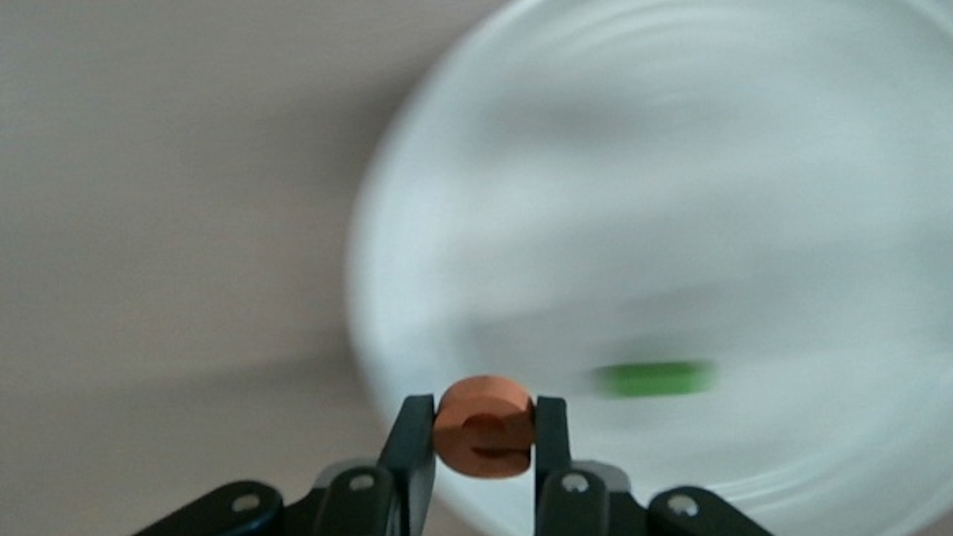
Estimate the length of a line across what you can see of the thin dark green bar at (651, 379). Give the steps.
True size ~ 3.8 cm
Edges: (595, 383), (713, 375)
Size in pixels = sqrt((713 - 595)**2 + (383 - 375)**2) = 118 px
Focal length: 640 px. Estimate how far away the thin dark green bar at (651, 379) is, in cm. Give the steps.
Depth = focal length * true size / size in pixels = 640 * 3.8 / 118 = 20.6 cm
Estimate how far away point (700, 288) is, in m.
0.200
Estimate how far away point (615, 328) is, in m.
0.205
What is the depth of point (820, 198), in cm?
19.1
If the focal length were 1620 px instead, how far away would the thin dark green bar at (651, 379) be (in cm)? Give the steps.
Depth = focal length * true size / size in pixels = 1620 * 3.8 / 118 = 52.2 cm
